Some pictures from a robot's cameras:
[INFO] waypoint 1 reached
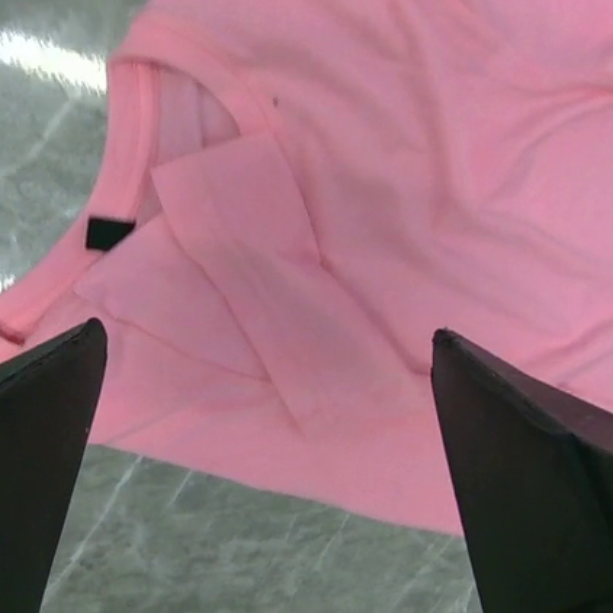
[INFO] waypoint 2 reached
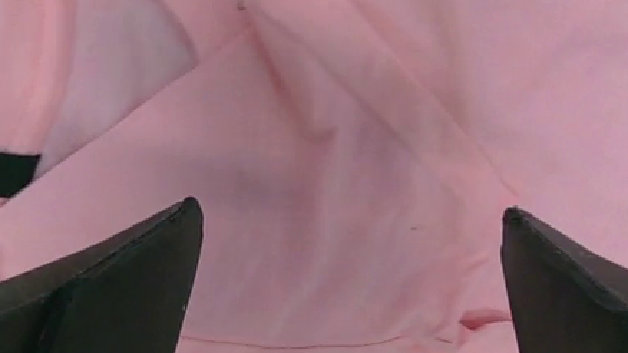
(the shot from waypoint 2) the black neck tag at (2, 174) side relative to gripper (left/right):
left
